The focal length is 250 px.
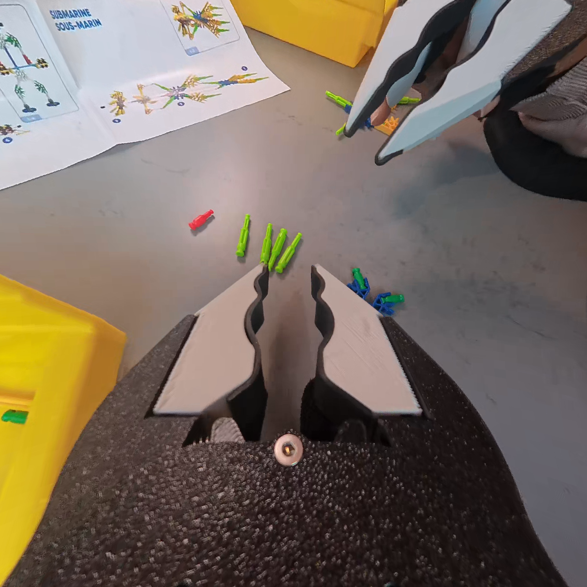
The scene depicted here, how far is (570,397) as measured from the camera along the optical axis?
0.16 meters

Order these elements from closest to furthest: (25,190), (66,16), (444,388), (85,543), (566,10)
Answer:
(85,543)
(444,388)
(566,10)
(25,190)
(66,16)

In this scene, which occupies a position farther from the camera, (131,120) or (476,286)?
(131,120)

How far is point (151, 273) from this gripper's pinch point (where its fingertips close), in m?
0.10

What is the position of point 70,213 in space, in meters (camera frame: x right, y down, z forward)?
(-0.168, -0.061, 0.186)

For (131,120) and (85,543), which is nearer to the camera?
(85,543)

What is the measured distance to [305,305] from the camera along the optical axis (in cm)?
17.4

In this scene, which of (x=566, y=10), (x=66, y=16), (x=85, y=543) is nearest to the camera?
(x=85, y=543)

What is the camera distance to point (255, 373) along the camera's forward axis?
0.07m

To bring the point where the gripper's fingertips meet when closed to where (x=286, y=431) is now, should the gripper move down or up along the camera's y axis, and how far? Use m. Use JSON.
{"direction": "down", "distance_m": 0.094}

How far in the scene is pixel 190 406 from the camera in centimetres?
6.4

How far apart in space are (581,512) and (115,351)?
0.879 feet

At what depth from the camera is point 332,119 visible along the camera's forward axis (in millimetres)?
259

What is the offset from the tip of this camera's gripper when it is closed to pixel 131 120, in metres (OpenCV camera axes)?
(-0.151, -0.147, 0.077)

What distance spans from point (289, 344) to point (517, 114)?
0.34 metres

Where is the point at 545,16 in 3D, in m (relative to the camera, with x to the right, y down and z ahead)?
(0.122, -0.135, 0.119)

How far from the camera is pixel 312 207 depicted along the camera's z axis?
21.0 centimetres

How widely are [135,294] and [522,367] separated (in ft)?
0.88

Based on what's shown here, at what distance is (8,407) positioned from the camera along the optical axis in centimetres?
13.0

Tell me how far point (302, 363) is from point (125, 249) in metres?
0.15

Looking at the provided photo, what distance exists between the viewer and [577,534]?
0.443 feet

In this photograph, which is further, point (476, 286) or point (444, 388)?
point (476, 286)

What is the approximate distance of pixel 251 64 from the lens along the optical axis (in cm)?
28.1

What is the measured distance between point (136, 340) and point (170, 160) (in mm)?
159

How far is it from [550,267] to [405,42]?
0.21m

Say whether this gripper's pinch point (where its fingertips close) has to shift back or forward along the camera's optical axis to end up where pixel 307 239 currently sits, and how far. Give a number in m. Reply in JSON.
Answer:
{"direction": "forward", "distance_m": 0.044}

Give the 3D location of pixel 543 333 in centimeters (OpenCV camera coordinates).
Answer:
(18.5, 2.9, 18.2)
